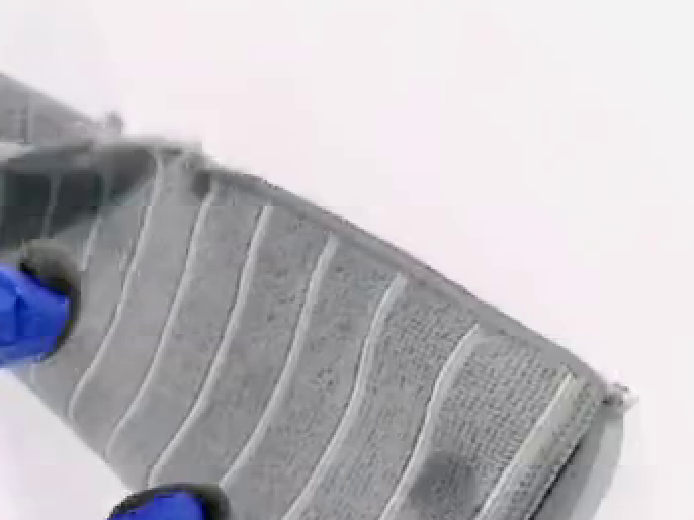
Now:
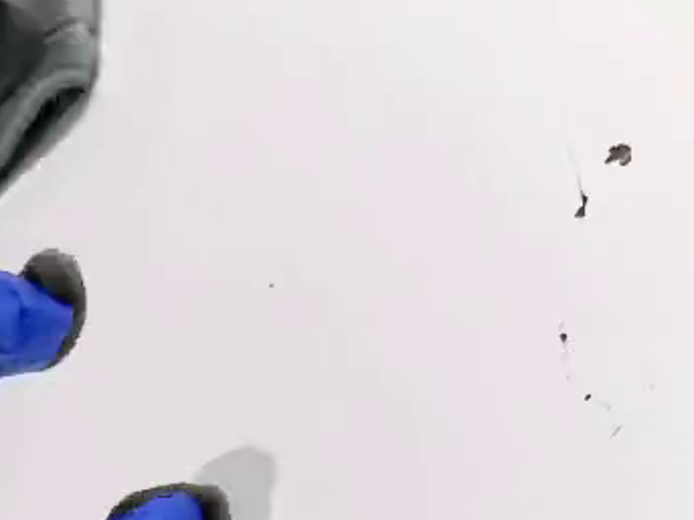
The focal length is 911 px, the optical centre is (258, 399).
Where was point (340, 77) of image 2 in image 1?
[517, 203]
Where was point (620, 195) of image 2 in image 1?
out of view
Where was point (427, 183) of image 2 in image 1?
[650, 273]
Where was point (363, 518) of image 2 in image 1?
out of view
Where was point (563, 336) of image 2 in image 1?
out of view
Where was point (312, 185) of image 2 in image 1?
[531, 298]
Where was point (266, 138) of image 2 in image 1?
[462, 268]
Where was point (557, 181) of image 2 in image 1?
out of view
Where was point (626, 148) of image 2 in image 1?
out of view
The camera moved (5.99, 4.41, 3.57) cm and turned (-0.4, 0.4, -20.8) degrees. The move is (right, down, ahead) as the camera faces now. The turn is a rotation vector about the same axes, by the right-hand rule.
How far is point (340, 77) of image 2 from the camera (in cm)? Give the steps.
In image 1: (517, 203)
Lens distortion: small
Without the rotation = (517, 203) rotated by (0.4, -0.4, 20.8) degrees = (564, 300)
Disparity in x = 564 - 340 = 224 px
Pixels from centre = 564 - 258 = 306 px
Depth = (focal length * move right - pixels from centre * move ahead) / disparity = (911 * 5.99 - 306 * 3.57) / 224 = (5456.89 - 1092.42) / 224 = 4364.47 / 224 = 19.5 cm
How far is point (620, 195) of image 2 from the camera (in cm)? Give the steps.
In image 1: out of view, so can't triangulate
Depth by eye ~ 14.5 cm
